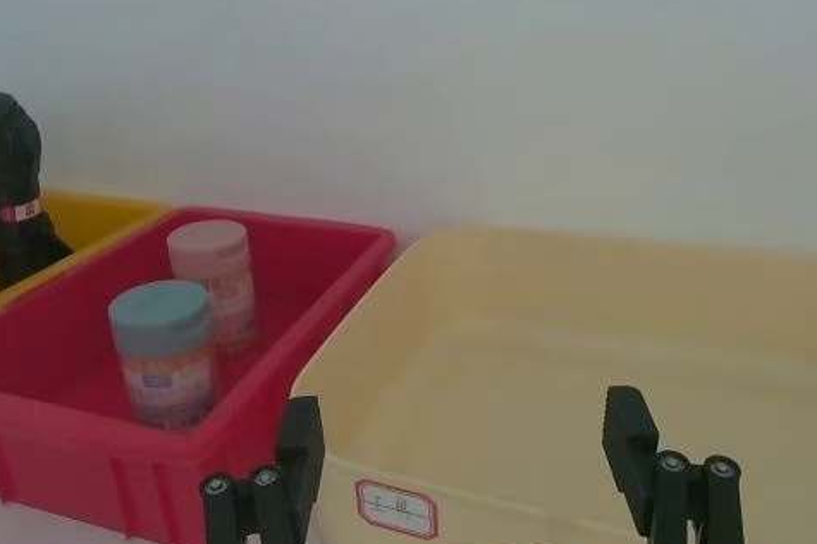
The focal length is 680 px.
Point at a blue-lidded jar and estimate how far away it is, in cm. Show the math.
Pixel: (160, 321)
Endpoints: (122, 365), (210, 347)
Size in pixels = sqrt((210 - 122)^2 + (365 - 347)^2) = 90 px
True size: about 4.4 cm
Depth = focal length * true size / size in pixels = 680 * 4.4 / 90 = 33.2 cm
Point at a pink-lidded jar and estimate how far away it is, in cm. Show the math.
Pixel: (210, 252)
Endpoints: (203, 220), (229, 350)
Size in pixels = sqrt((229 - 203)^2 + (350 - 220)^2) = 133 px
True size: about 8.7 cm
Depth = focal length * true size / size in pixels = 680 * 8.7 / 133 = 44.5 cm
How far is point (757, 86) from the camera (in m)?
0.387
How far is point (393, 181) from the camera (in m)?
0.475
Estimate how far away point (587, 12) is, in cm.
39.5
